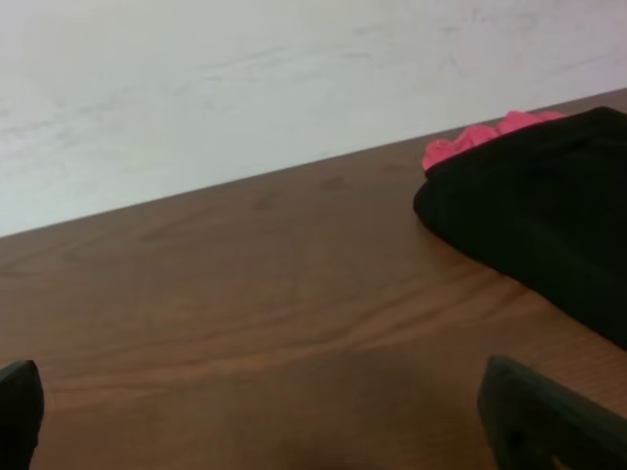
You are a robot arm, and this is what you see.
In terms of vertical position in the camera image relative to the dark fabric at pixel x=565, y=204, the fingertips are further down.
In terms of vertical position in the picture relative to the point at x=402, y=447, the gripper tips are further up.
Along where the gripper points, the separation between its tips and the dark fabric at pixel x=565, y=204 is 27 cm.
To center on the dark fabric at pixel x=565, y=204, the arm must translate right.
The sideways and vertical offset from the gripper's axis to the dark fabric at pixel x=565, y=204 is 25 cm to the right and 6 cm down.
